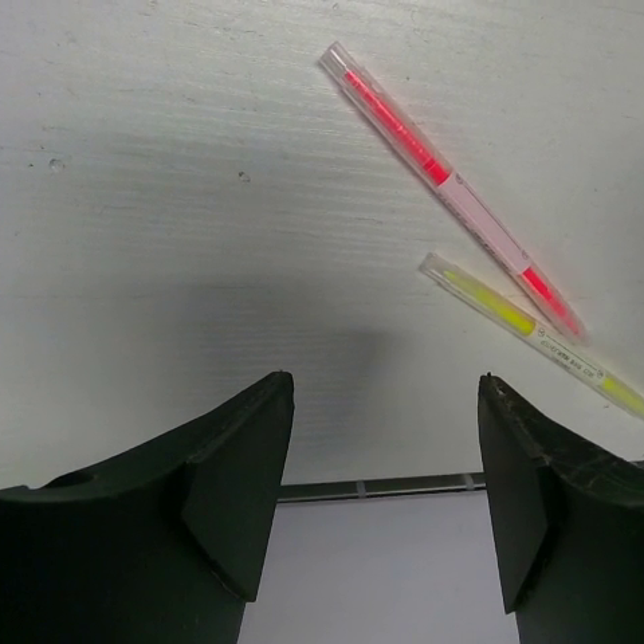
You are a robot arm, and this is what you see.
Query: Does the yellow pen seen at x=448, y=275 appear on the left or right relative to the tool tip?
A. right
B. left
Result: A
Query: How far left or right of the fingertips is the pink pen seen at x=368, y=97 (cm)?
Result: 0.6 centimetres to the left
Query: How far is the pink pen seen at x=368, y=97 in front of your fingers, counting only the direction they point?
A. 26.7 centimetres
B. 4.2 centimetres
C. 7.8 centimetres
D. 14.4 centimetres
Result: C
